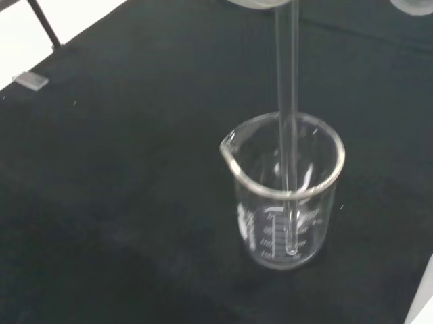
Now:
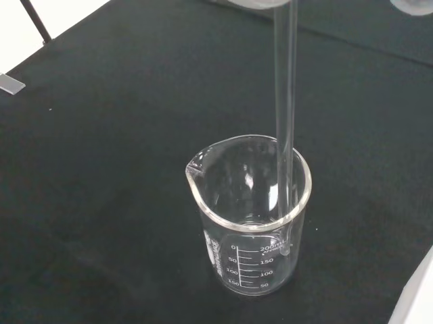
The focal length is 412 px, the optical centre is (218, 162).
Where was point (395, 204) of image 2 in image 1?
[416, 181]
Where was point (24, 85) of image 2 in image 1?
[47, 80]
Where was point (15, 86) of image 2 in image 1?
[39, 81]
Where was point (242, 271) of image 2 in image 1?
[277, 241]
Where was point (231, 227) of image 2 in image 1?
[269, 196]
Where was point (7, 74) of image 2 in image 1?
[30, 71]
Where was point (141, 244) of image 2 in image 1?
[172, 225]
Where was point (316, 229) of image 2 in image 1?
[342, 206]
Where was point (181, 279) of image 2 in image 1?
[214, 255]
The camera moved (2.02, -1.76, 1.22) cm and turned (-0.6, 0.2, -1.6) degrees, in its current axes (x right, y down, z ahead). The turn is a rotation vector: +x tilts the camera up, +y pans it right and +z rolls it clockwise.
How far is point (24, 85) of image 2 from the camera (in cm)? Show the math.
Match in image 1: (47, 80)
Lens distortion: small
Without the rotation = (47, 80) rotated by (0.6, -0.2, 1.6) degrees = (47, 71)
Shift in x = 47 - 24 = 23 px
Pixels from centre = 47 - 218 = -171 px
Depth = (focal length * move right - pixels from centre * move ahead) / shift = (412 * 2.02 - (-171) * 1.22) / 23 = (832.24 - (-208.62)) / 23 = 1040.86 / 23 = 45.3 cm
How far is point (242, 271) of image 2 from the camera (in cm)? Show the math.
Match in image 1: (277, 241)
Lens distortion: small
Without the rotation = (277, 241) rotated by (0.6, -0.2, 1.6) degrees = (273, 238)
Shift in y = 238 - 271 = -33 px
Pixels from centre = 238 - 162 = 76 px
Depth = (focal length * move down - pixels from centre * move ahead) / shift = (412 * (-1.76) - 76 * 1.22) / (-33) = (-725.12 - 92.72) / (-33) = -817.84 / (-33) = 24.8 cm
